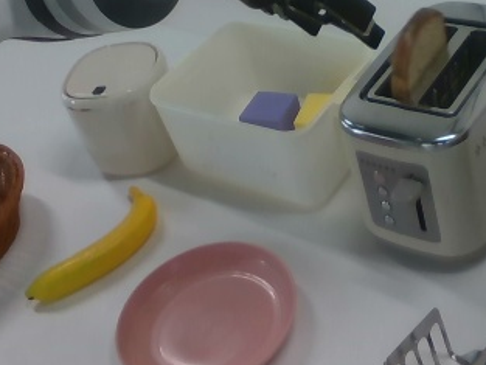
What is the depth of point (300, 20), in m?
0.961
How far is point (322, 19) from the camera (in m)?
0.874
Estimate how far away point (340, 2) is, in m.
0.842
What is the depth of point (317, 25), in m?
0.977
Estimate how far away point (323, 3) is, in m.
0.834
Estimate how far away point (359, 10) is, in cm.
87.0
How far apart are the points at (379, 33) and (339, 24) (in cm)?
4.7
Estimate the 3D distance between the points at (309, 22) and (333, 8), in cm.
13.4
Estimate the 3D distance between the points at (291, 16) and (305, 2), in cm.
9.5
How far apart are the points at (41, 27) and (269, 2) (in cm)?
20.2
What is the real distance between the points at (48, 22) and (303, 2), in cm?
23.5
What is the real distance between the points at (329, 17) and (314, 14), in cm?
1.5
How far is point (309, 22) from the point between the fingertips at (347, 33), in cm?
4.4
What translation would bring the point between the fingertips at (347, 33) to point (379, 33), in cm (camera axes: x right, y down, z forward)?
2.9, 0.1, -4.8
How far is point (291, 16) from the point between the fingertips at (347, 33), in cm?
6.0
